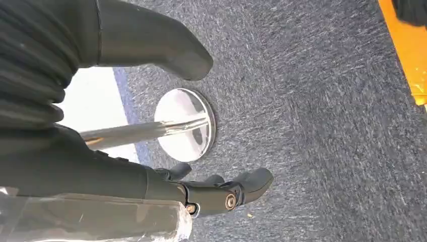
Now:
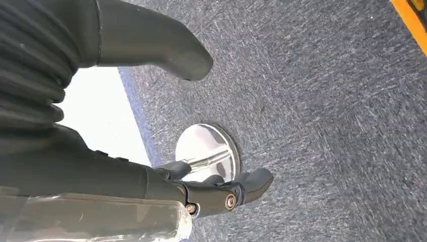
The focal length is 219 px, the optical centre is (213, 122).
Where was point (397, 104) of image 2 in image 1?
[361, 83]
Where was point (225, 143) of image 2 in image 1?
[204, 110]
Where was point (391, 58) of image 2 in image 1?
[363, 39]
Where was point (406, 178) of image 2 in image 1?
[358, 150]
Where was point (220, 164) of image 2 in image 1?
[197, 129]
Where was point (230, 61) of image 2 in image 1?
[216, 28]
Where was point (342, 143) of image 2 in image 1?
[310, 116]
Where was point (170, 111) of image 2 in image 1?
[152, 74]
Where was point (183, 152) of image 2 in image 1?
[161, 115]
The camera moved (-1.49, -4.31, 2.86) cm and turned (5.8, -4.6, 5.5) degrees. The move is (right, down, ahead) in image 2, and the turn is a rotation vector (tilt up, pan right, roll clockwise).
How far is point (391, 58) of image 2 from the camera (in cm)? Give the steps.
Same point in image 1: (363, 39)
Lens distortion: small
With the camera's turn undone = (363, 39) rotated by (-5.8, 4.6, -5.5) degrees = (376, 45)
Disparity in x = 376 - 391 = -15 px
Pixels from centre = 376 - 213 = 163 px
Depth = (focal length * move right - pixels from centre * move ahead) / disparity = (219 * (-1.49) - 163 * 2.86) / (-15) = (-326.31 - 466.18) / (-15) = -792.49 / (-15) = 52.8 cm
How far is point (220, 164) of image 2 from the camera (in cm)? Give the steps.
Same point in image 1: (197, 129)
Lens distortion: small
With the camera's turn undone = (197, 129) rotated by (-5.8, 4.6, -5.5) degrees = (216, 152)
Disparity in y = 152 - 164 = -12 px
Pixels from centre = 152 - 122 = 30 px
Depth = (focal length * move down - pixels from centre * move ahead) / disparity = (219 * (-4.31) - 30 * 2.86) / (-12) = (-943.89 - 85.8) / (-12) = -1029.69 / (-12) = 85.8 cm
